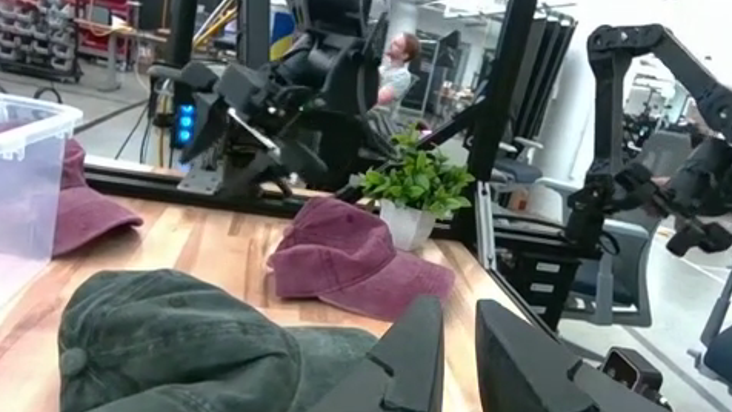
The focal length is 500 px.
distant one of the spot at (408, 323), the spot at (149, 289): the spot at (149, 289)
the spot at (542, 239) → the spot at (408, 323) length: 88.0 cm
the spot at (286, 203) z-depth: 78.2 cm
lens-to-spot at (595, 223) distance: 89.7 cm
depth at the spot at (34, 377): 36.3 cm
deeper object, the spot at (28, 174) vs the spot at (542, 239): the spot at (542, 239)
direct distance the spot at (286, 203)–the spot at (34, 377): 45.0 cm
